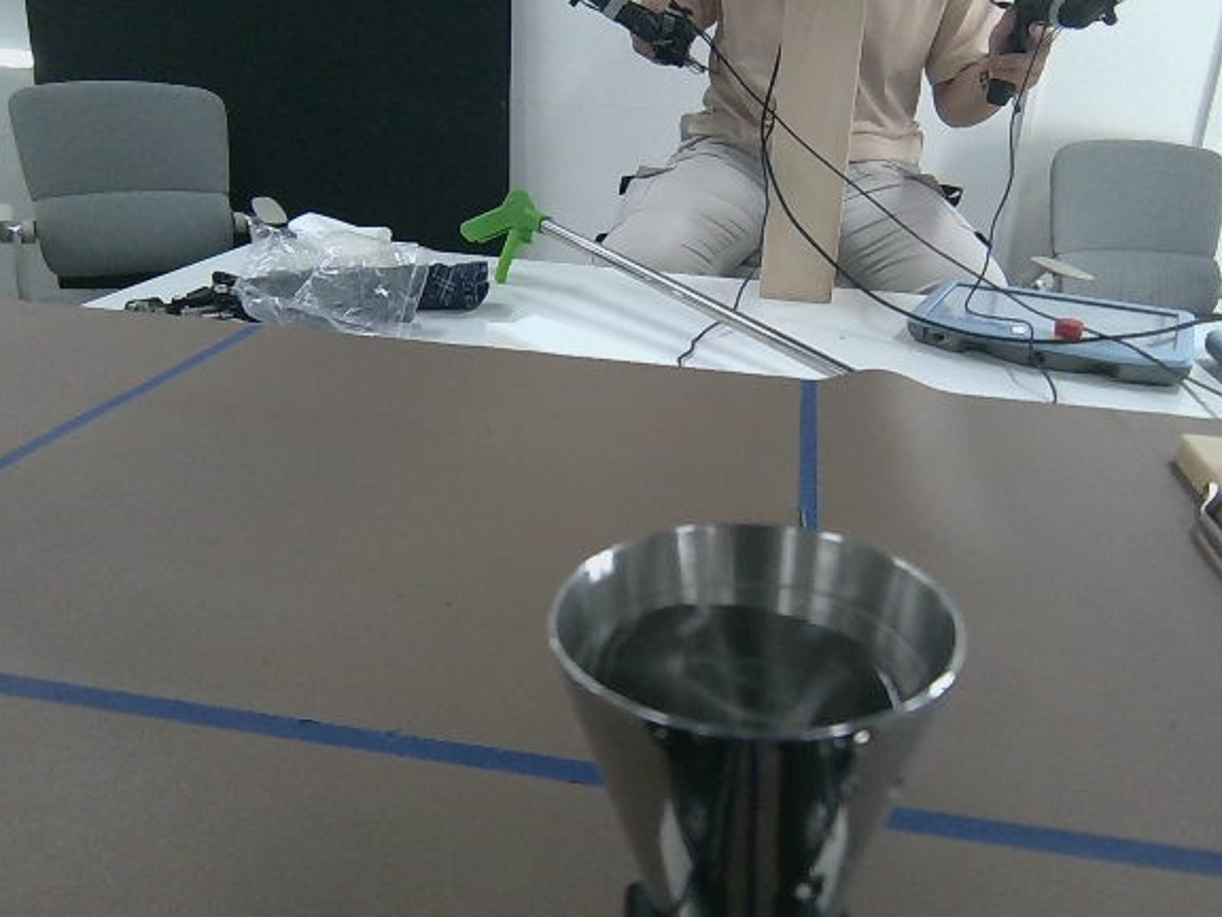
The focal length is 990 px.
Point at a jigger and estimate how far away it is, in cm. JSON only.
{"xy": [752, 794], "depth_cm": 17.8}
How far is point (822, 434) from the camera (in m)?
0.59
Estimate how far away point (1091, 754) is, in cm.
33.6
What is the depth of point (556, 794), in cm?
30.6
